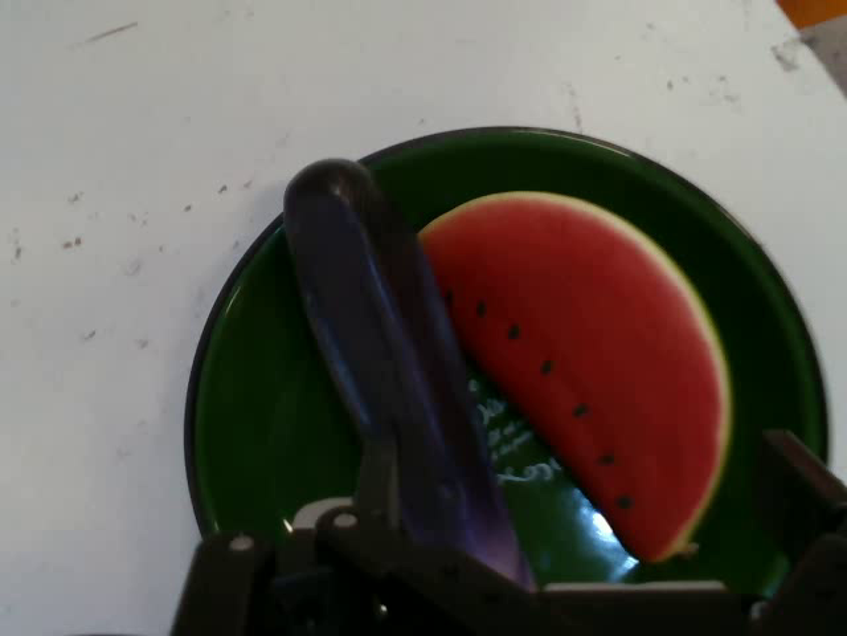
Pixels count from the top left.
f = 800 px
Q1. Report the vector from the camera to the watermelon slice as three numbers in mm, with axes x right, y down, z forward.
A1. 52, -3, 282

